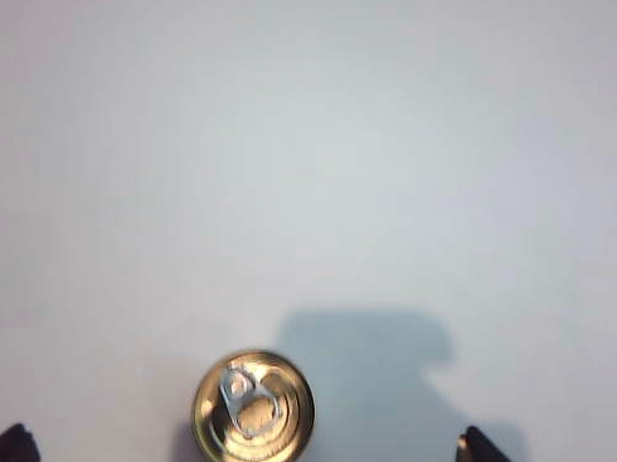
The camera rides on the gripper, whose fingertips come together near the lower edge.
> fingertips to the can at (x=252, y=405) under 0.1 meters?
no
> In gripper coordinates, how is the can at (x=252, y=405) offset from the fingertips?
left 0.016 meters, down 0.118 meters and forward 0.111 meters
